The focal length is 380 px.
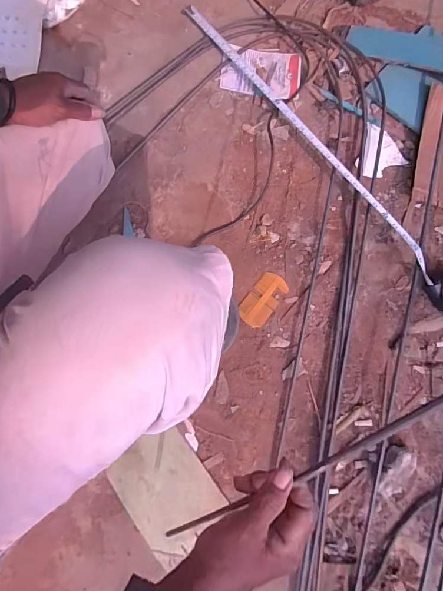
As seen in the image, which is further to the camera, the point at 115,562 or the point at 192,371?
the point at 115,562

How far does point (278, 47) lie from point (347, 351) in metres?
0.636

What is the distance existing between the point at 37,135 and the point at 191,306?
0.352 m

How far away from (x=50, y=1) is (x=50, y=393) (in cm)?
85.1

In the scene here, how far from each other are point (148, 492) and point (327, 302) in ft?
1.408

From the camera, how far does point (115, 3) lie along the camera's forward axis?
721 millimetres

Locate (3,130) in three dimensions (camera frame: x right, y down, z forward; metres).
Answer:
(-0.256, -0.202, 0.422)

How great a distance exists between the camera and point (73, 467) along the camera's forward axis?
274 millimetres

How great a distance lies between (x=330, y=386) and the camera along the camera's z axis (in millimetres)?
687

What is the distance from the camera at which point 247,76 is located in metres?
0.699

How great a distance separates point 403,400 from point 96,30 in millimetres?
951

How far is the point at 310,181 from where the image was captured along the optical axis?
71.7cm

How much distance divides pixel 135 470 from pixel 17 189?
47.9cm

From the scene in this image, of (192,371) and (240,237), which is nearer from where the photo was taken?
(192,371)

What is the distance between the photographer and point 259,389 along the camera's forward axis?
68.8 centimetres

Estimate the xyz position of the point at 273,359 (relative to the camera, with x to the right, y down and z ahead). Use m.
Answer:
(0.094, 0.097, 0.695)

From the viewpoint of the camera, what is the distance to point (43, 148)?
17.42 inches

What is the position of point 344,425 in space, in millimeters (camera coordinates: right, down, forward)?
(211, 204, 682)

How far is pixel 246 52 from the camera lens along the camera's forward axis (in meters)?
0.712

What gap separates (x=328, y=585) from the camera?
0.666 m
